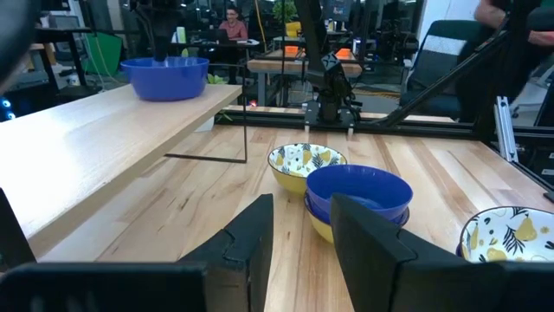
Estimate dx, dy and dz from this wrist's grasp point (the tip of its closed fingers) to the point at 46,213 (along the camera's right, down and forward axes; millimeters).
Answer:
(-140, 12, 45)

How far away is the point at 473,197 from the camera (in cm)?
45.0

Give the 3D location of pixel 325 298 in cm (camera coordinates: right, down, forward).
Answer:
(4.7, 13.8, 27.6)

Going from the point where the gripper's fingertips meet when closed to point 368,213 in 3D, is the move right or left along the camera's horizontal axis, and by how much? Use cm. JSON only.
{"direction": "right", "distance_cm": 1.7}

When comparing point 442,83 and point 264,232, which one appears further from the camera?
point 442,83

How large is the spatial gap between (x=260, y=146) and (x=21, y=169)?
45.0 centimetres

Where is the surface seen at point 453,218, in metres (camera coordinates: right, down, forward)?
(0.249, 0.086, 0.396)

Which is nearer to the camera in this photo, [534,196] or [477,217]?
[477,217]

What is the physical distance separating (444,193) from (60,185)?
0.500 metres

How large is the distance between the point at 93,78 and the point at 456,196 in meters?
4.194

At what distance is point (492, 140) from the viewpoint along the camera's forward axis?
0.657 meters

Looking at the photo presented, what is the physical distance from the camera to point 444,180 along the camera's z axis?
496 mm

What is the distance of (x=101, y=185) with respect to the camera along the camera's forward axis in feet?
0.605

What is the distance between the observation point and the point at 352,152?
602 millimetres

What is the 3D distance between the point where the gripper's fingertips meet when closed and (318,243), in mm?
257

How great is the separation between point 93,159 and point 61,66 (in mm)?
4230

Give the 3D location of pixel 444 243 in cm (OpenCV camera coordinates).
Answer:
(20.9, 10.7, 35.1)

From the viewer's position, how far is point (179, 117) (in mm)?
317

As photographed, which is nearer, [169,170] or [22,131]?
[22,131]

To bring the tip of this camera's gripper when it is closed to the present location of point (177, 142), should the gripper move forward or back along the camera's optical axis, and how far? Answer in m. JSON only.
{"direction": "forward", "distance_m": 0.168}

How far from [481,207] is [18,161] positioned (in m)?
0.555

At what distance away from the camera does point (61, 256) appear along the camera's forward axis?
1.049 feet

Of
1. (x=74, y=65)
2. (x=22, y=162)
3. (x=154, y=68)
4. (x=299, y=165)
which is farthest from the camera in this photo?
(x=74, y=65)

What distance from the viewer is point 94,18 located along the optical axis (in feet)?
11.714

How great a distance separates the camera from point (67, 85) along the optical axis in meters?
3.475

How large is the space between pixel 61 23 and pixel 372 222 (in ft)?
14.832

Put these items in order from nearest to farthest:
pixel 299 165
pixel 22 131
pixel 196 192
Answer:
pixel 22 131
pixel 196 192
pixel 299 165
